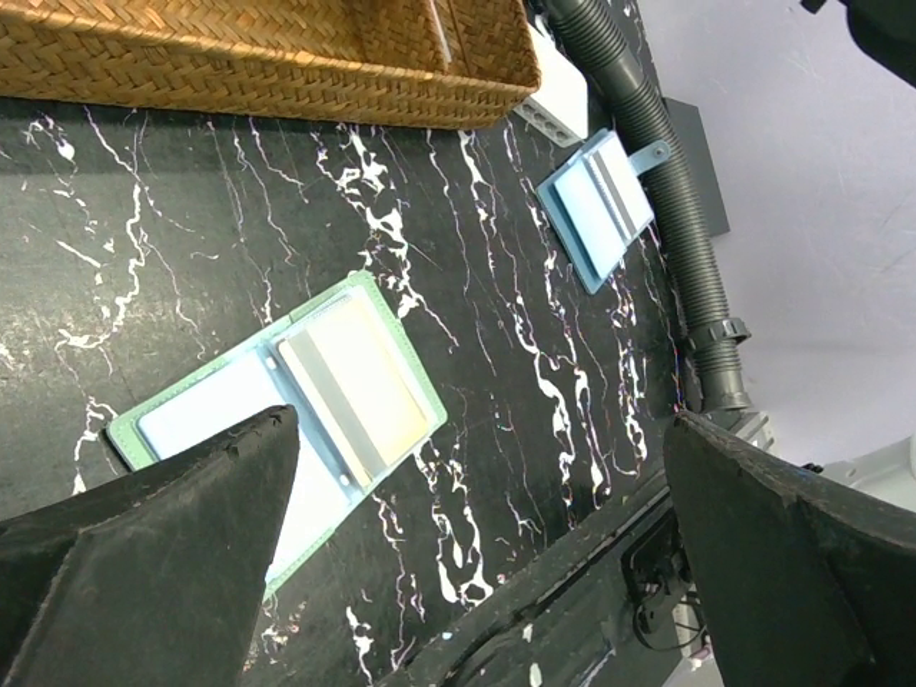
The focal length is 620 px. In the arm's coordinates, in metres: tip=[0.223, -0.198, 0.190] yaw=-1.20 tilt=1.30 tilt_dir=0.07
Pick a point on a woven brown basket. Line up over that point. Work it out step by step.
Woven brown basket: pixel (12, 56)
Going straight down, the gripper lands at: (173, 471)
Offset right in the image ≈ -0.090 m
Offset up in the image ≈ 0.135 m
Image right, in the arm's axes = (cos(yaw), sin(yaw)) = (cos(-1.20), sin(-1.20)) = (0.362, -0.932)
Image up, in the arm's axes = (-sin(yaw), cos(yaw)) = (0.932, 0.362)
Move = offset right × image right + offset up × image up = -0.090 × (0.362, -0.932) + 0.135 × (0.932, 0.362) = (0.093, 0.133) m
Target = tip + move = (0.223, -0.198) + (0.093, 0.133) = (0.316, -0.065) m
Length of the move = √(0.093² + 0.133²) = 0.162 m
Lined up before moving (within 0.02 m)? 0.162 ≥ 0.02, so no
